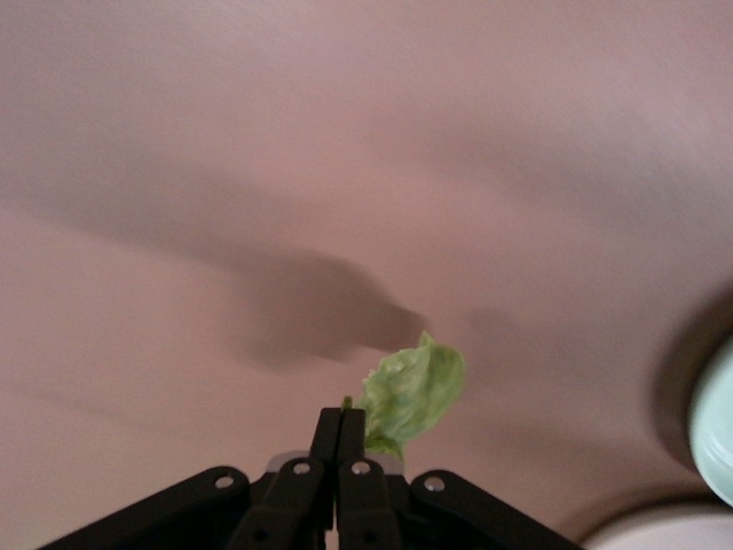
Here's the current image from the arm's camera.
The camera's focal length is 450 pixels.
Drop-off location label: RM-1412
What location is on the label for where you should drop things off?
RM-1412

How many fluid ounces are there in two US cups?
There are 16 US fluid ounces in two US cups.

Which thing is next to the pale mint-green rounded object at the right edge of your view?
A whitish rounded object

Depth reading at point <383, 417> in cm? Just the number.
17.4

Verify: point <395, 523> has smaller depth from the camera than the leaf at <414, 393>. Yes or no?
yes

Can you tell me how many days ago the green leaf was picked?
I can't tell from the photo when the leaf was picked.

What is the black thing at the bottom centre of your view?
It is a black two-fingered gripper with its jaws together.

